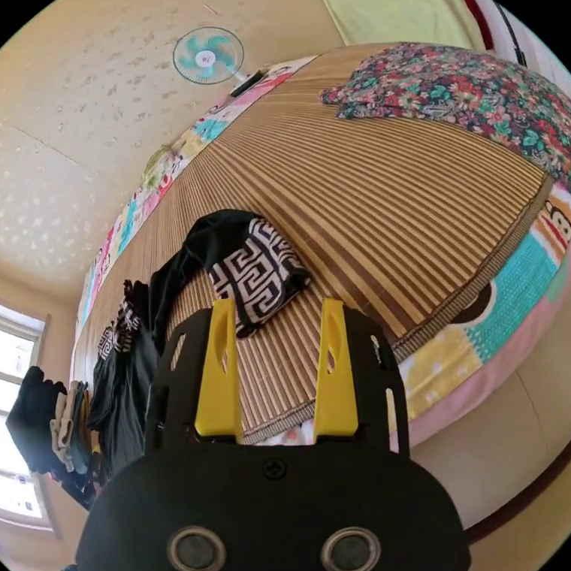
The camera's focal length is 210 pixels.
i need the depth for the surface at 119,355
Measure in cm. 34.8 cm.
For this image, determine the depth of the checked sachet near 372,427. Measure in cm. This photo doesn't show any checked sachet.
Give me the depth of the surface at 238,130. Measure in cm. 56.9 cm.
